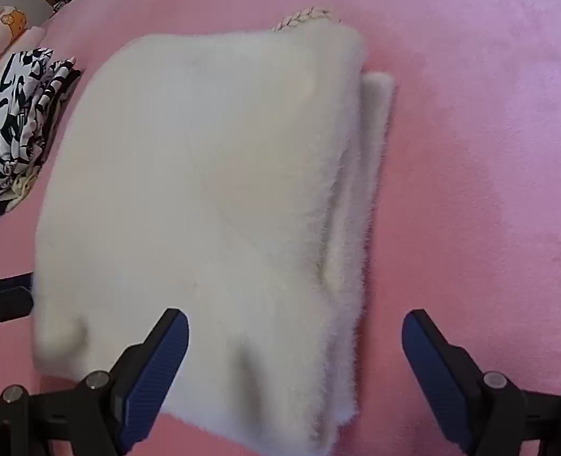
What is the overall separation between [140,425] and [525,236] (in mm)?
194

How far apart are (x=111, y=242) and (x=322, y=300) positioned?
0.14m

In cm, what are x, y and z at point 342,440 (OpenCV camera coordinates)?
(3.3, 11.6, 15.0)

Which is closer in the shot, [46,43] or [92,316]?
[92,316]

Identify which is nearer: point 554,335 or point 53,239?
point 554,335

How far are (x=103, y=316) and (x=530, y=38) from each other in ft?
1.24

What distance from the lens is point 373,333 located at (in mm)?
164

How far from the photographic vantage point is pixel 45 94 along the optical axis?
41.4 cm

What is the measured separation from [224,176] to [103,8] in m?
0.86

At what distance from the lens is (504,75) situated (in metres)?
0.17

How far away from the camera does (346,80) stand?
168mm

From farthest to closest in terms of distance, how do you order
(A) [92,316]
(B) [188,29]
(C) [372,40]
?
(B) [188,29] > (C) [372,40] > (A) [92,316]

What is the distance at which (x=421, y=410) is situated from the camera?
0.461ft

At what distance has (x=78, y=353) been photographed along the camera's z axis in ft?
0.62

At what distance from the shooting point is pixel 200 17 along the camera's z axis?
35.5cm

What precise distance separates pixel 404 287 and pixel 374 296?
0.056ft

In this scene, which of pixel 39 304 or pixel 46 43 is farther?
pixel 46 43

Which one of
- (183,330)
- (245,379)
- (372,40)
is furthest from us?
(372,40)

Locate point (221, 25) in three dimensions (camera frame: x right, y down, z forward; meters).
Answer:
(-0.072, -0.235, 0.324)

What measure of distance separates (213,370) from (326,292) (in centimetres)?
6.8

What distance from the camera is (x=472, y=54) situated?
0.614ft

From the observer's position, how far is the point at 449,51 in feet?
0.64

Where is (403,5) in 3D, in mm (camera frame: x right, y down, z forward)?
(108, -199, 228)
